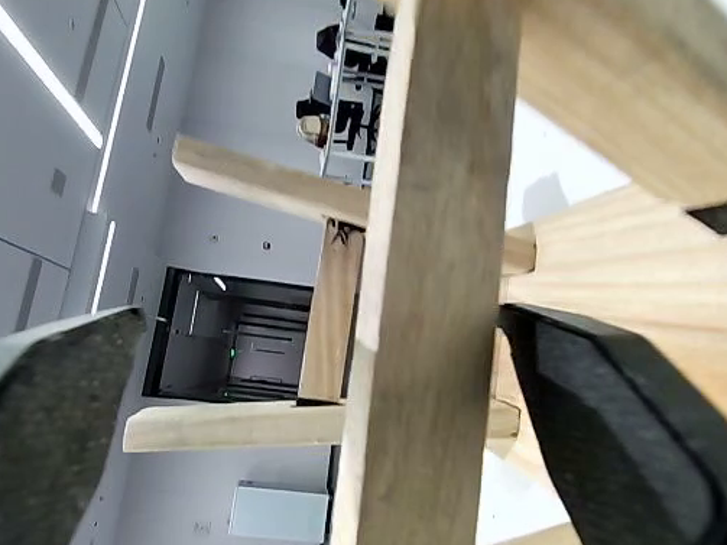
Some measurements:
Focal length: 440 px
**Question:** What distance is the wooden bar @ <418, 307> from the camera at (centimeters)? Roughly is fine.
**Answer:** Approximately 8 centimeters.

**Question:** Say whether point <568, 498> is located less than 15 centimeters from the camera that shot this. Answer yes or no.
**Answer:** yes

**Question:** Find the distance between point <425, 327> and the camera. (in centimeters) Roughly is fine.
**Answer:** Approximately 8 centimeters.

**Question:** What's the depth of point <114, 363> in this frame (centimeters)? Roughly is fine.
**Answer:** It's roughly 8 centimeters from the lens.

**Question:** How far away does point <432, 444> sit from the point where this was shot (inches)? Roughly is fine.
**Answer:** Its depth is about 3 inches.

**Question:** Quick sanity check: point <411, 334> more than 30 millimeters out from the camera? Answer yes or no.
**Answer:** yes

